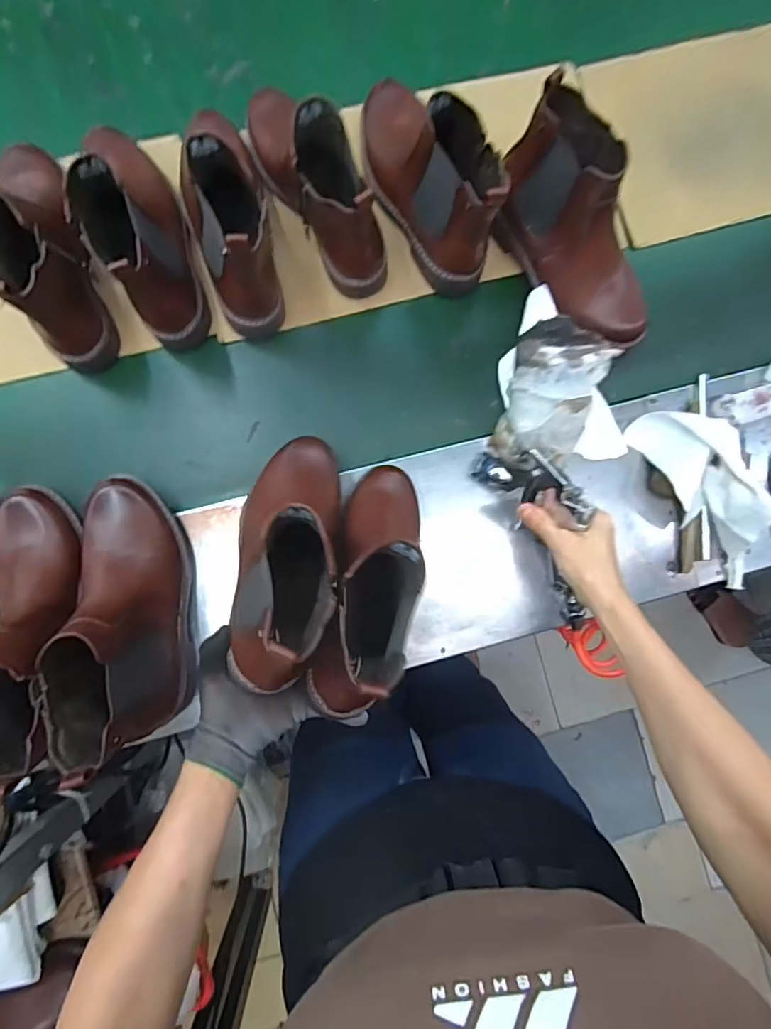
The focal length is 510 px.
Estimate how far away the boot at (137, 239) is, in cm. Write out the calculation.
Edge pixels: (89, 131), (202, 345)
Physical span ~ 25.5 cm
Span in pixels = sqrt((202 - 89)**2 + (345 - 131)**2) = 242 px
Depth = focal length * physical span / span in pixels = 510 * 25.5 / 242 = 53.7 cm
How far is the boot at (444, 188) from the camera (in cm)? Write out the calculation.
Edge pixels: (375, 84), (481, 277)
Physical span ~ 23.9 cm
Span in pixels = sqrt((481 - 375)**2 + (277 - 84)**2) = 220 px
Depth = focal length * physical span / span in pixels = 510 * 23.9 / 220 = 55.4 cm
